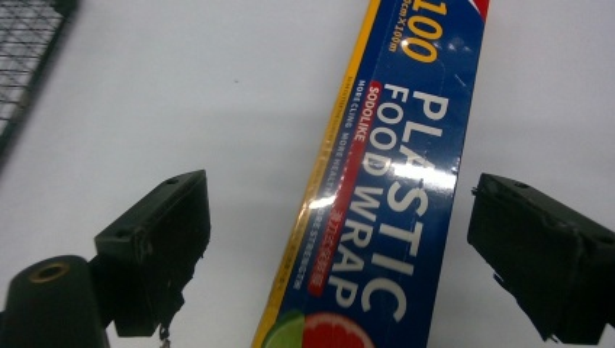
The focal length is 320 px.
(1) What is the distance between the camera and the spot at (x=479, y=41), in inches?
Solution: Roughly 5.1 in.
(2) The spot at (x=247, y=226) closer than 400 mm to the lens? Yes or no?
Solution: yes
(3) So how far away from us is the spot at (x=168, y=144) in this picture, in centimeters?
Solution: I'd say 19.3 cm.
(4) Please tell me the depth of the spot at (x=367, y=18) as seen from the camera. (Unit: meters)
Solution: Estimated at 0.140 m.
